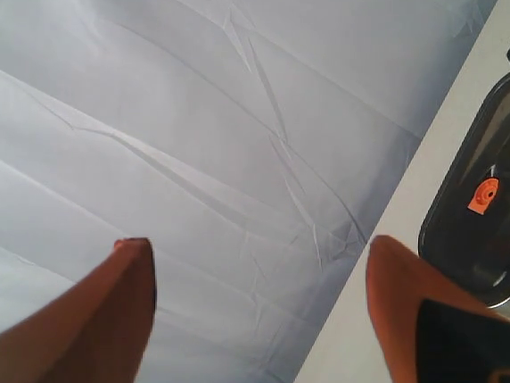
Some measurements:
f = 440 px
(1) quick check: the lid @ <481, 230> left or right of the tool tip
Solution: right
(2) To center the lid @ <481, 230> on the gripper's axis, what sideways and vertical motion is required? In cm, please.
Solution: 20.8 to the right, 14.0 down
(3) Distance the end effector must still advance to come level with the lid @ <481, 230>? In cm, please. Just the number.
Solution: 25.9
